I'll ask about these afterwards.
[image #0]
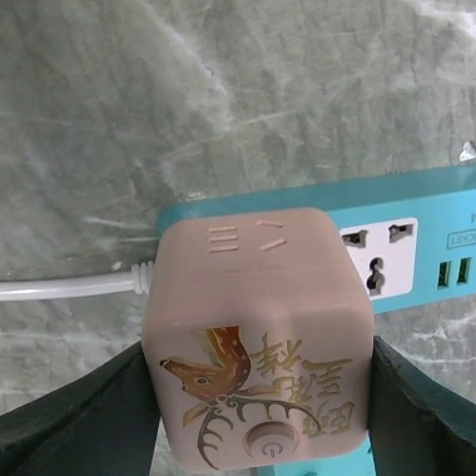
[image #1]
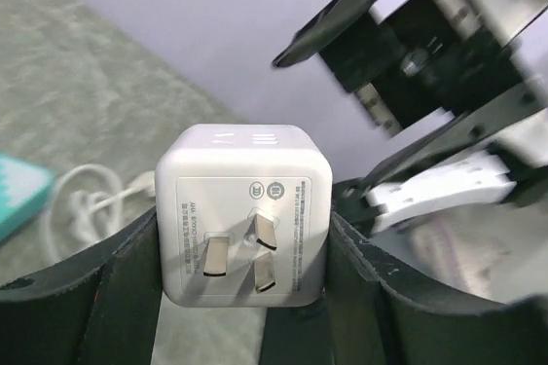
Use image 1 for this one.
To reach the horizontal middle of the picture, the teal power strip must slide right.
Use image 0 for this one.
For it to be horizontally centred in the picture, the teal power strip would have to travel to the left.
